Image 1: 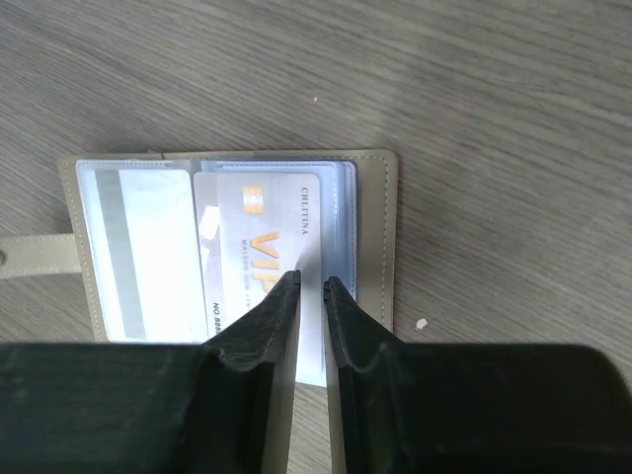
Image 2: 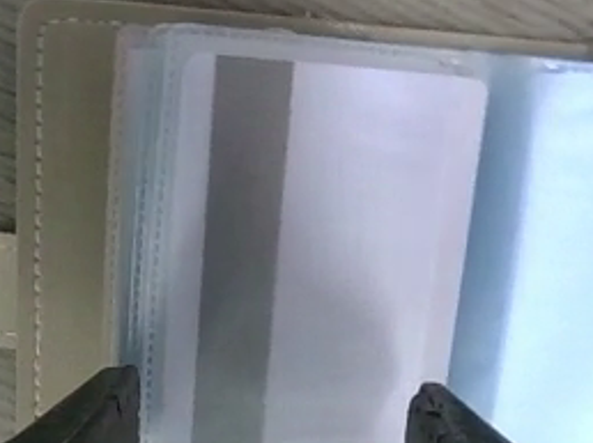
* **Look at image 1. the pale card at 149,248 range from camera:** 176 millimeters.
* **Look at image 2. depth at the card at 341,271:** 157 millimeters.
